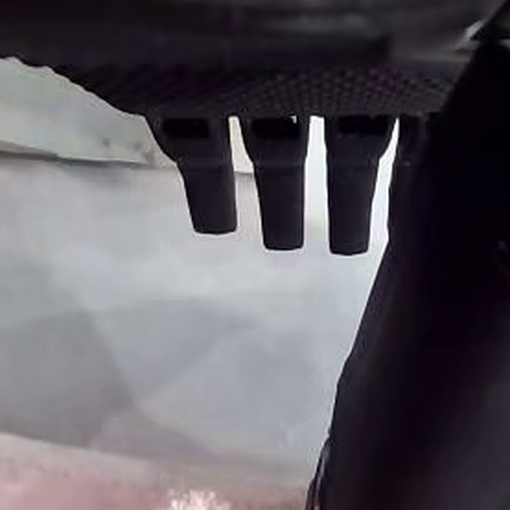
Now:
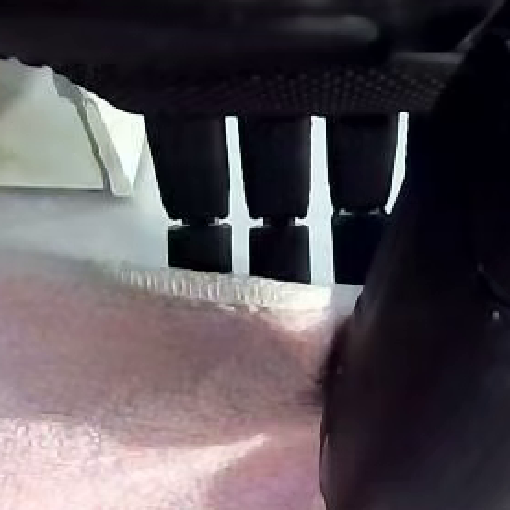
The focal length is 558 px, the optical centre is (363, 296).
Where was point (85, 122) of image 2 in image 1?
hidden
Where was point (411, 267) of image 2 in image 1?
on the gripper
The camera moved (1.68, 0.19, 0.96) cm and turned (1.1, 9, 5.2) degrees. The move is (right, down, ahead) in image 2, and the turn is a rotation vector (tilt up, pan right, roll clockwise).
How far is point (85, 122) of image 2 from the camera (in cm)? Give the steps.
Same point in image 1: hidden, so can't triangulate
Depth by eye ≈ 24.6 cm
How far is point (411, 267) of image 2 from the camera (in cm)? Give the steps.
Same point in image 1: it moves with the camera, so can't triangulate
Depth by eye ≈ 6.3 cm
